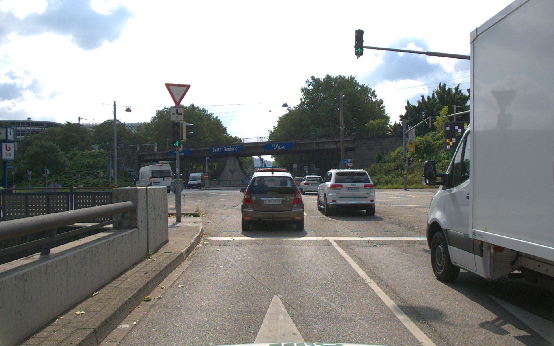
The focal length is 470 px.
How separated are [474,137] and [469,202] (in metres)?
0.74

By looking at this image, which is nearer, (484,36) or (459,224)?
(484,36)

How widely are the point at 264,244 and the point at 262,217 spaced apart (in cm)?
371

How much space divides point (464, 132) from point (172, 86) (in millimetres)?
12328

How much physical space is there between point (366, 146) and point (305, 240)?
5320cm

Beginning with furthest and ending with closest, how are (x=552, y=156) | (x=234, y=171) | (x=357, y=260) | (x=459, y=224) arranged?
(x=234, y=171) > (x=357, y=260) > (x=459, y=224) > (x=552, y=156)

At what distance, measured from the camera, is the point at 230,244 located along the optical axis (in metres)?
9.66

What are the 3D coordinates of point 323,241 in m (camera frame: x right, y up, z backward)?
(0.95, -1.52, -10.42)

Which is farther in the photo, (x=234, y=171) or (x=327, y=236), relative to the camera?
(x=234, y=171)

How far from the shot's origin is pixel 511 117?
4.60m

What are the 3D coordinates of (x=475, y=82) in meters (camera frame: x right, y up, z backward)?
(2.24, 0.97, -5.40)

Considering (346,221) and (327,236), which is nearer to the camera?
(327,236)

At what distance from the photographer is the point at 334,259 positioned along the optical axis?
803 cm

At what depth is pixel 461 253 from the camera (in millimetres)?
6246

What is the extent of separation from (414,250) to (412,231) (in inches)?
124

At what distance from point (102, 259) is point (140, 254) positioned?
1.63 meters

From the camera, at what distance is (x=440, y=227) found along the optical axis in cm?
684

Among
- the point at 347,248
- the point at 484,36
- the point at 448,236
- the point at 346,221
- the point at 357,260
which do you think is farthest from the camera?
the point at 346,221

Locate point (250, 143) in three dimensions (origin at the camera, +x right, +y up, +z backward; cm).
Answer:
(-487, 396, -7315)

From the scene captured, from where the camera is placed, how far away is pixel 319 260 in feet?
26.5

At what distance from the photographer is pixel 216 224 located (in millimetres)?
13674

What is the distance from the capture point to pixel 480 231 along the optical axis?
5209 millimetres

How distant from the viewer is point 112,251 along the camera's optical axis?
232 inches
